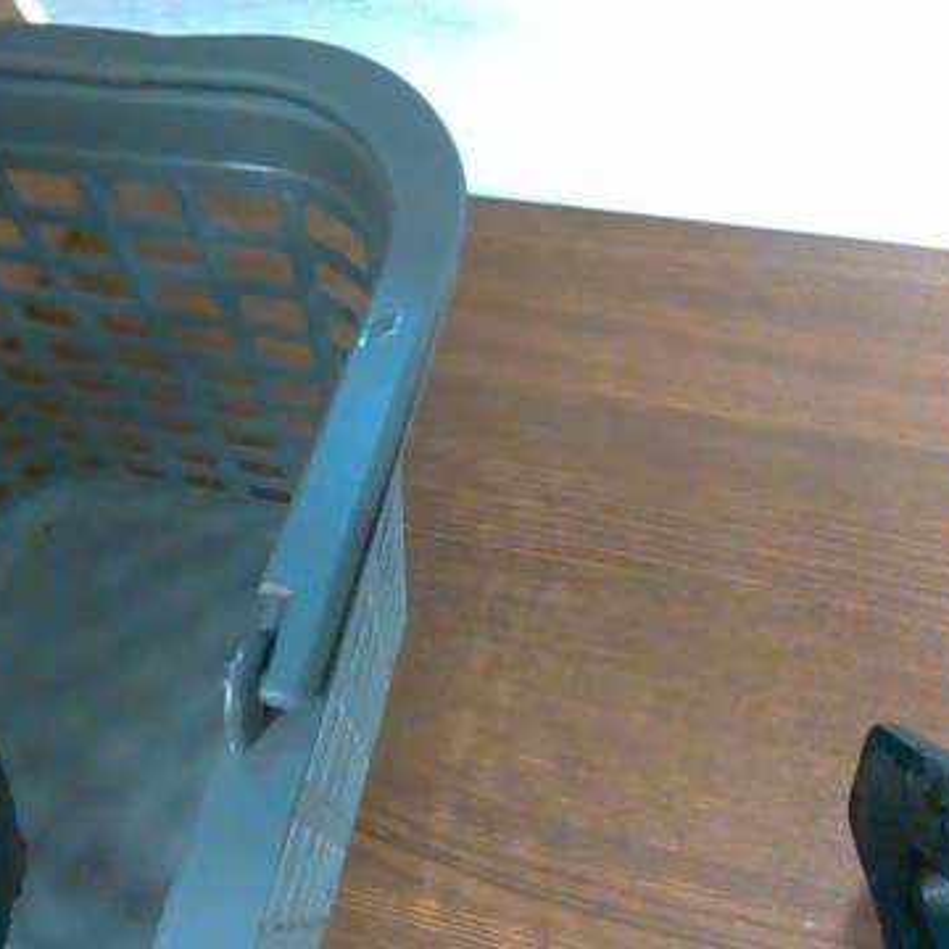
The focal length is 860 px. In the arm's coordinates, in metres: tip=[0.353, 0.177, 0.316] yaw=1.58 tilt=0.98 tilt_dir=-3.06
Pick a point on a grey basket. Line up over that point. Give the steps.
Grey basket: pixel (383, 344)
Spot straight below the gripper: (516, 918)
Error right in the picture ≈ -0.016 m
Error up in the picture ≈ 0.098 m
Picture right, in the arm's axes = (cos(yaw), sin(yaw)) = (cos(1.58), sin(1.58)) = (-0.009, 1.000)
Picture up, in the arm's axes = (-sin(yaw), cos(yaw)) = (-1.000, -0.009)
Move = error right × picture right + error up × picture up = -0.016 × (-0.009, 1.000) + 0.098 × (-1.000, -0.009) = (-0.098, -0.017) m
Target = tip + move = (0.353, 0.177) + (-0.098, -0.017) = (0.255, 0.160) m
Distance to move = √((-0.098)² + (-0.017)²) = 0.099 m
Already lined up (within 0.02 m)? 0.099 ≥ 0.02, so no
